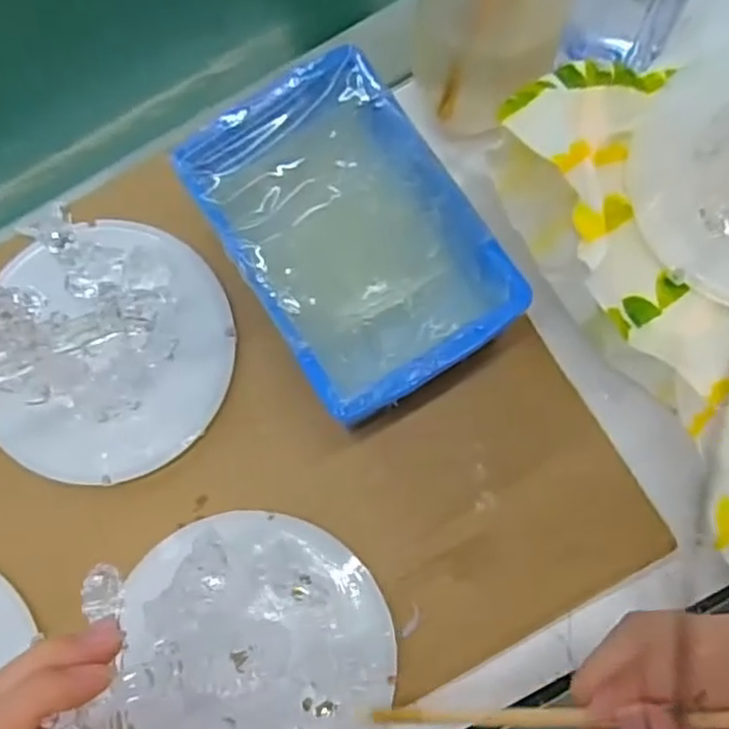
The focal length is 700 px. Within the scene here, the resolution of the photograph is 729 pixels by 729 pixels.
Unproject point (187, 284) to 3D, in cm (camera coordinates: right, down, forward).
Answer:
(-8.7, -3.7, 35.0)

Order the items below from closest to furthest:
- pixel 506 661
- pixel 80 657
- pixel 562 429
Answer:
pixel 80 657 → pixel 506 661 → pixel 562 429

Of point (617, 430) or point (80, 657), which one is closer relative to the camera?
point (80, 657)

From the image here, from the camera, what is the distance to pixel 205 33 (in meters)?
0.73

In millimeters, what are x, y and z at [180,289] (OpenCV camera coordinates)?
(-90, -35, 348)

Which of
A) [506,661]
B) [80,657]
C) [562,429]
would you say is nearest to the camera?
[80,657]

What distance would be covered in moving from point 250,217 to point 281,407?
0.09 meters

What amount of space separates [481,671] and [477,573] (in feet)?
0.14

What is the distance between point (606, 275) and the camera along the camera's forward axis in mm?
352

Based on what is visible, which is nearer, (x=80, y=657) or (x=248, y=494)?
(x=80, y=657)

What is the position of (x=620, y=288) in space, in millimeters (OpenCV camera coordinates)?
(120, -33, 348)

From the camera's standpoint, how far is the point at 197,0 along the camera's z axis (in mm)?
707

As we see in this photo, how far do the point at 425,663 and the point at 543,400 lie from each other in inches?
5.29

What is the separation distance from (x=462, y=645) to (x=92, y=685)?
0.18 m

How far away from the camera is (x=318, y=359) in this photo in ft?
0.97

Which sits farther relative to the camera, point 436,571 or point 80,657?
point 436,571

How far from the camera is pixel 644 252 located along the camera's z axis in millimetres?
350

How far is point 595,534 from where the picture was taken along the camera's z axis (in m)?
0.32

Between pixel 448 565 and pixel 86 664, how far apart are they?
179mm

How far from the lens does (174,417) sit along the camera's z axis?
1.104 feet

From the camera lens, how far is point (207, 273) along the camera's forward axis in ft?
1.17

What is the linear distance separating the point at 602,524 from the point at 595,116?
18.4 centimetres

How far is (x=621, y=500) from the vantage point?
324 mm
